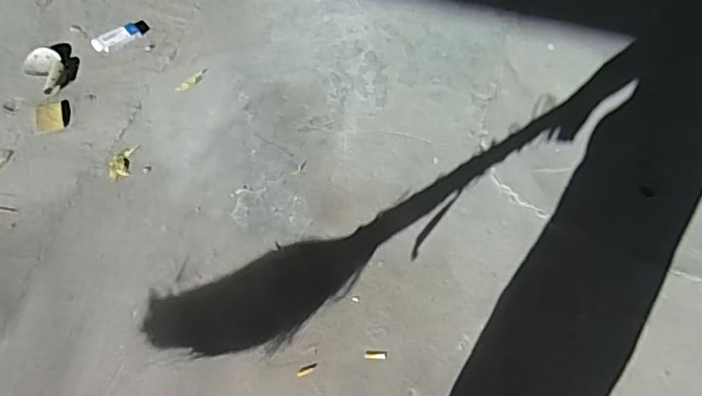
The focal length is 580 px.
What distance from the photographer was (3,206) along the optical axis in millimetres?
1531

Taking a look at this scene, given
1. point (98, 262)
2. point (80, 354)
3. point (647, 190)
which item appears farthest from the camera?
point (647, 190)

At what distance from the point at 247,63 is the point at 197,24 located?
24.1 cm

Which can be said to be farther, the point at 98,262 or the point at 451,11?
the point at 451,11

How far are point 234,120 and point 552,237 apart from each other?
3.135 feet

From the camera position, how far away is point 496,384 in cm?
136.1

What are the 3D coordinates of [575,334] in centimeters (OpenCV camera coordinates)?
(55.2, 33.6, 143.2)

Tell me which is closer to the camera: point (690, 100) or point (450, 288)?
point (450, 288)

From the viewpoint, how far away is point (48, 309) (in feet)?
4.451

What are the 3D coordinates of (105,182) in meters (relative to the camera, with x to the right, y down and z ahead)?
(-0.666, -0.043, 1.583)

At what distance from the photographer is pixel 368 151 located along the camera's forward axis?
1.681 m

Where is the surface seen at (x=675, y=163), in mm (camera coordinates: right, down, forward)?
(925, -99, 1664)

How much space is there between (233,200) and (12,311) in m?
0.578

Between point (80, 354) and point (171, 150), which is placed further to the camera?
point (171, 150)

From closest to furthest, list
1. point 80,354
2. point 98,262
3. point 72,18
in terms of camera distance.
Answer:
point 80,354 → point 98,262 → point 72,18

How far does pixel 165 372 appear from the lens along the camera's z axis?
1.323 m

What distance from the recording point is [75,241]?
1.480 metres

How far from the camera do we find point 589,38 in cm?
188.6

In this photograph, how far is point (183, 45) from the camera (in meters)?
1.854

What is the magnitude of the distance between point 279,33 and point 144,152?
59.1 cm

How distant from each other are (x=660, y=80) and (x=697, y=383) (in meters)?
0.923

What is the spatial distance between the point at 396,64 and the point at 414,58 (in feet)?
0.199

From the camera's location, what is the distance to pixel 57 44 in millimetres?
1829
